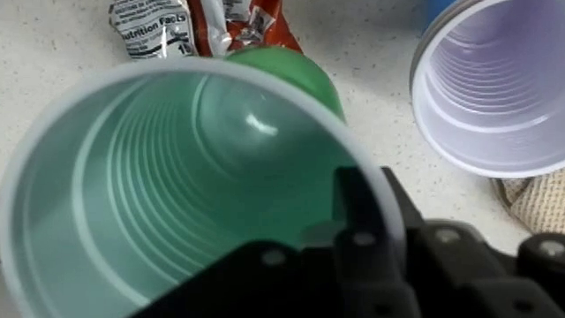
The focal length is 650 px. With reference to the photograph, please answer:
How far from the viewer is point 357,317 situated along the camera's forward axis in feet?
0.318

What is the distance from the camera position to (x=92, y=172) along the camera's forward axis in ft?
0.613

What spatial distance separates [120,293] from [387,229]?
0.091 metres

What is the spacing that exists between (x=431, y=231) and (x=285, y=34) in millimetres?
290

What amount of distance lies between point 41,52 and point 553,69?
1.110ft

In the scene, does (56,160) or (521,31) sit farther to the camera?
(521,31)

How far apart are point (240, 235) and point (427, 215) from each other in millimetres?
275

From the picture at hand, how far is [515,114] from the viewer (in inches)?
13.99

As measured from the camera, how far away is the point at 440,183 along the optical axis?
1.549 feet

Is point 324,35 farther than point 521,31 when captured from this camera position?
Yes

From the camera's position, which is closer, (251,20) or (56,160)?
(56,160)

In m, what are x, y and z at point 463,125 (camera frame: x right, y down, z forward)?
(0.094, -0.017, 0.341)

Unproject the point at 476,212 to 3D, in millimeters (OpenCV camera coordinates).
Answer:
(140, 39, 480)

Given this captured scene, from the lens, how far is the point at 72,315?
17.1 centimetres

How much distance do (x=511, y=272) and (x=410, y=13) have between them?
1.005 ft

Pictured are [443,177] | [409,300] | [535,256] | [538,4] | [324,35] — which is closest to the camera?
[409,300]

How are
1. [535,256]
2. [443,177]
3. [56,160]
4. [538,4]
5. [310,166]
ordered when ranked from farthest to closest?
[443,177] > [538,4] > [310,166] > [56,160] > [535,256]

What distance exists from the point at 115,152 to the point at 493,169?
0.208 m

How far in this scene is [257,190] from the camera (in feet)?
0.820

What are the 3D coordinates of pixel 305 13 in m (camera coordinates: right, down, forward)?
(0.014, -0.094, 0.416)

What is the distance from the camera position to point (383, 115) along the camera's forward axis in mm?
449

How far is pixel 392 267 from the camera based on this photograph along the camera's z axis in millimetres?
119

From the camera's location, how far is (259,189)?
0.250 m
